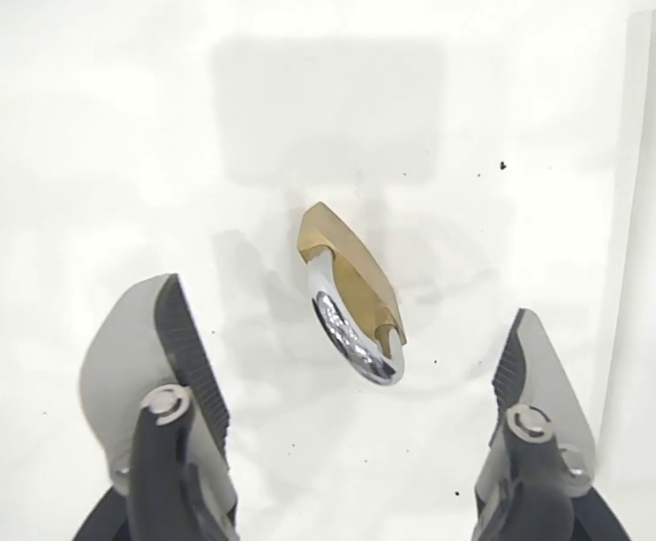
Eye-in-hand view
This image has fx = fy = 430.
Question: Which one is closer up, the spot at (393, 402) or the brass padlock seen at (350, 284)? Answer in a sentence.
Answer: Measured from the camera, the closer of the spot at (393, 402) and the brass padlock seen at (350, 284) is the brass padlock seen at (350, 284).

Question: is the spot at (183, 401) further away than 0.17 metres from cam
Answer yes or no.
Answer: No

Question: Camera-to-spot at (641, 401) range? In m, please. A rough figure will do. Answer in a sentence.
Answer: From the lens, the spot at (641, 401) is about 0.17 metres away.

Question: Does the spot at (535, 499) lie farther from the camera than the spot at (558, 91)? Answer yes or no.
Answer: No

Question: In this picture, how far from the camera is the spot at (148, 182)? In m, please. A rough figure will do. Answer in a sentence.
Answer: The depth of the spot at (148, 182) is 0.15 metres.

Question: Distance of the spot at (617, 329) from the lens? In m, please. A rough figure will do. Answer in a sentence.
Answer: The z-distance from the camera to the spot at (617, 329) is 0.16 metres.

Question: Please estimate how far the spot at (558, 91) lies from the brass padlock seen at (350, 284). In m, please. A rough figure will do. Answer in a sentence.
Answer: The straight-line distance between the spot at (558, 91) and the brass padlock seen at (350, 284) is 0.09 metres.

